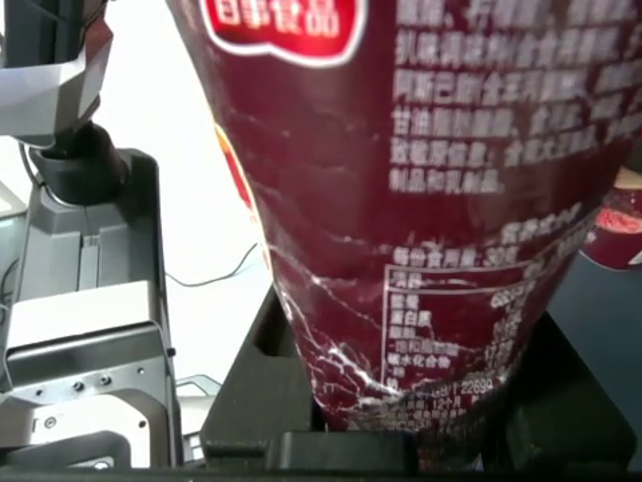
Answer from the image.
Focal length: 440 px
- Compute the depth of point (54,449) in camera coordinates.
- Approximately 15.9 inches
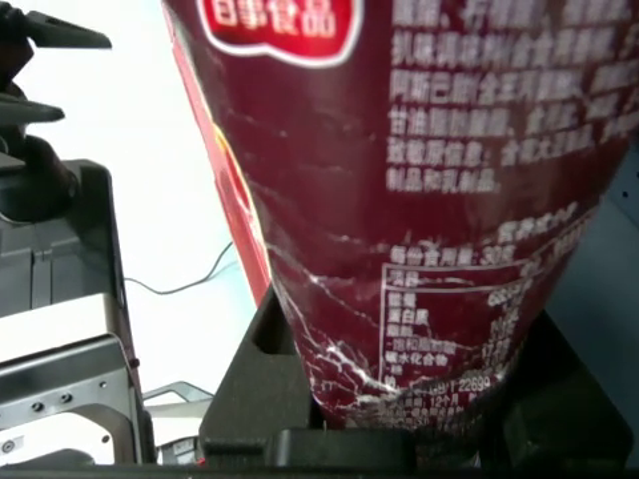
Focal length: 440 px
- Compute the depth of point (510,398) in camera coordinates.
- Approximately 2.9 inches
